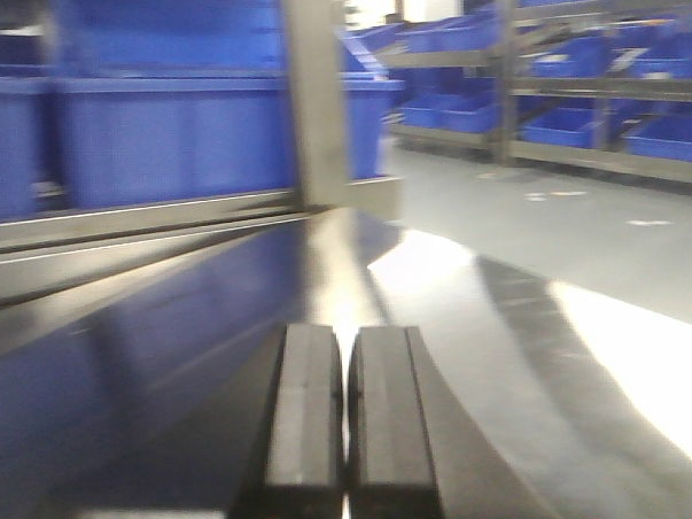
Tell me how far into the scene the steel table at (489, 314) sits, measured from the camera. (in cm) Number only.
45.7
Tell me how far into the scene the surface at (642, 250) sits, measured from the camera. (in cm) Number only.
207.7
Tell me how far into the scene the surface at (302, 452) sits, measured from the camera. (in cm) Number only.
7.9
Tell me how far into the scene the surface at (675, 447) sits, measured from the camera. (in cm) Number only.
31.2
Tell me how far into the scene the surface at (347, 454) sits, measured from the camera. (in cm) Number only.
8.8
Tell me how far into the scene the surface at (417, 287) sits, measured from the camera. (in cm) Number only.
51.2
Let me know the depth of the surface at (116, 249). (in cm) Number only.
63.4
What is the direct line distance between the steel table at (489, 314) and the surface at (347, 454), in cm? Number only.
38.6
